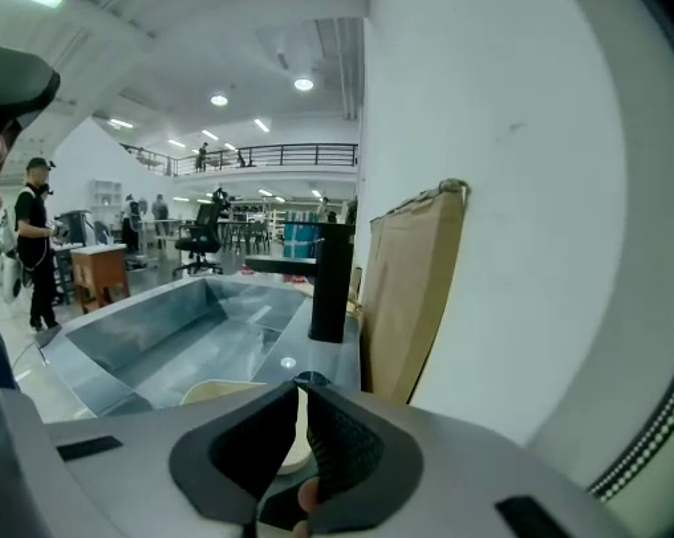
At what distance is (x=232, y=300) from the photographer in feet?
1.731

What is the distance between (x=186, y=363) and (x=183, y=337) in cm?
10.9

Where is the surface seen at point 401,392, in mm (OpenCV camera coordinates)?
(57, 103, 150)

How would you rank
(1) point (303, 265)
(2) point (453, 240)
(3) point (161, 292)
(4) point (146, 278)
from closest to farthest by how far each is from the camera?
(2) point (453, 240), (1) point (303, 265), (3) point (161, 292), (4) point (146, 278)

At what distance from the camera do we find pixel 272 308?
1.673ft

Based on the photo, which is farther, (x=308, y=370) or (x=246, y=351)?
(x=246, y=351)

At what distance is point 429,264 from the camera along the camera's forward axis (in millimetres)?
136

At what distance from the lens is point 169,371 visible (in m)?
0.279

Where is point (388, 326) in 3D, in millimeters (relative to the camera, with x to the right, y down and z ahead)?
(59, 65, 221)

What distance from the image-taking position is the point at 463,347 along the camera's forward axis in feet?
0.334

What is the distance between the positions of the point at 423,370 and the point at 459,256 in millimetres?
88

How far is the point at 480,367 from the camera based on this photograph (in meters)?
0.084

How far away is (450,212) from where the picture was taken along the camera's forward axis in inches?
4.78

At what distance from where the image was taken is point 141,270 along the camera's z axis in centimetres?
223.5

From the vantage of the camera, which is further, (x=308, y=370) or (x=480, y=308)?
(x=308, y=370)

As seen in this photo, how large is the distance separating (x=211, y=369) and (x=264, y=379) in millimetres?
240

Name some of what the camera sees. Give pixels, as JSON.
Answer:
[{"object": "dish", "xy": [222, 396]}]

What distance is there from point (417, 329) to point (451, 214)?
83mm
